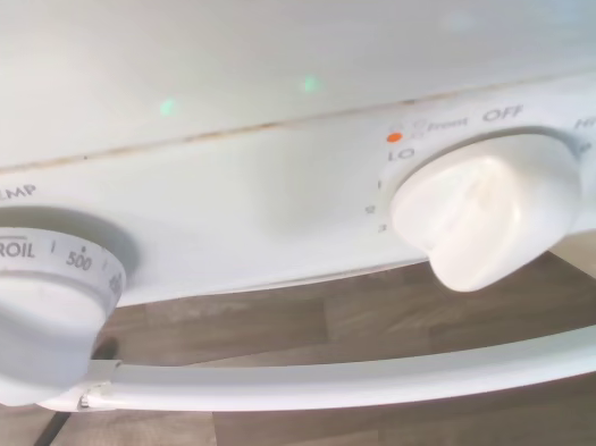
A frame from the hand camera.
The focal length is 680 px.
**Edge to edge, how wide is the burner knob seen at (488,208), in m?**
0.049m

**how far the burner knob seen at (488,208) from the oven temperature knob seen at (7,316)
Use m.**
0.121m

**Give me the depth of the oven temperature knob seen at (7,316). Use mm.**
166mm

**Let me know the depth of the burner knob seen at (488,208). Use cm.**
17.0cm

